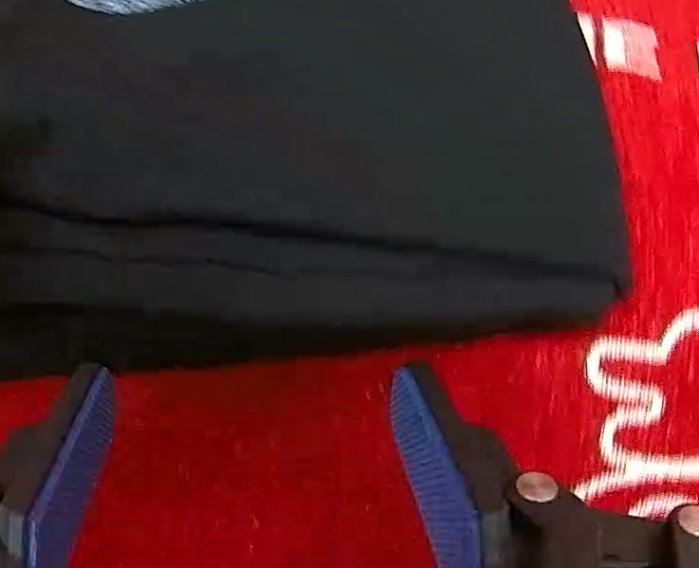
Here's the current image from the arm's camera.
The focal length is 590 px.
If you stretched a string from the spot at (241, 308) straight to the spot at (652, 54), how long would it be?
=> 0.21 meters
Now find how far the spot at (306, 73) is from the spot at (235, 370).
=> 0.10 meters
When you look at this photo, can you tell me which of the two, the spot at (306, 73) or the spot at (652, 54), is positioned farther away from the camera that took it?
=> the spot at (652, 54)
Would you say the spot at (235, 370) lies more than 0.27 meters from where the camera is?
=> no
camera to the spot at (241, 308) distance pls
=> 0.18 meters
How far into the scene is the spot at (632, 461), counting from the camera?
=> 0.18 meters
